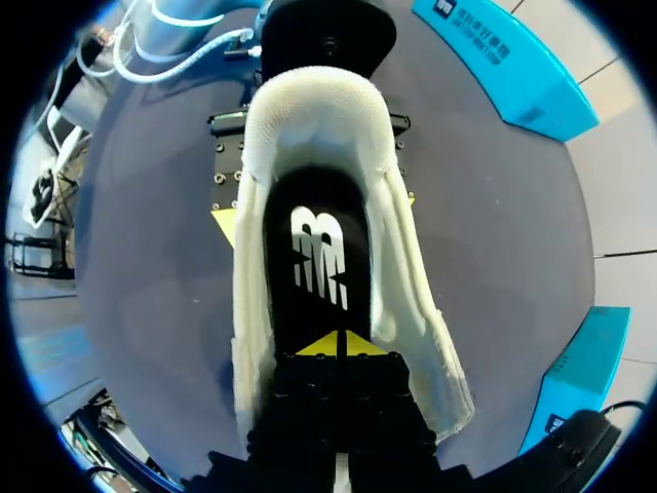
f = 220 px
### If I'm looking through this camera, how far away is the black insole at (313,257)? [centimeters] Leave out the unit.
11.4

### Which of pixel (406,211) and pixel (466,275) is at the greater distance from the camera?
pixel (466,275)

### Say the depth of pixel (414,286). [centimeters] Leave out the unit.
8.1

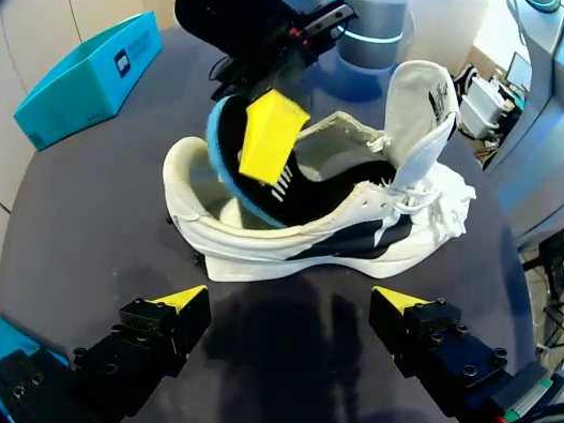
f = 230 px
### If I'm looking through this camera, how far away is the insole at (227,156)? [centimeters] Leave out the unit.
10.7

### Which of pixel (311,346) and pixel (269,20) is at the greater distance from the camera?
pixel (311,346)

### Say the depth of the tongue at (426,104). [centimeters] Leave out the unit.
9.4

